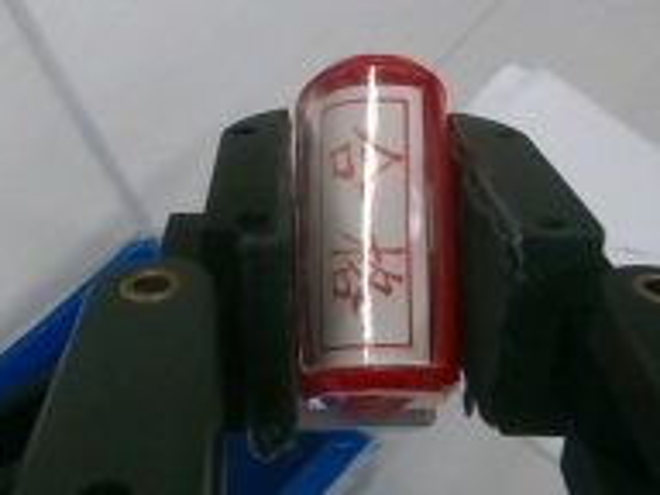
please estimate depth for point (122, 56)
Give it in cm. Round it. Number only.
25
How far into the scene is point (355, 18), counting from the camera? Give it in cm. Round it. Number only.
27
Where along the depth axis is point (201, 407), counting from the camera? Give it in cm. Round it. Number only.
6
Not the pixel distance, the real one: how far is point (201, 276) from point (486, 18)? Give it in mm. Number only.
217
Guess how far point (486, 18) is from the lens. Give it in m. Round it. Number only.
0.27
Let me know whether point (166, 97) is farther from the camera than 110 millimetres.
yes
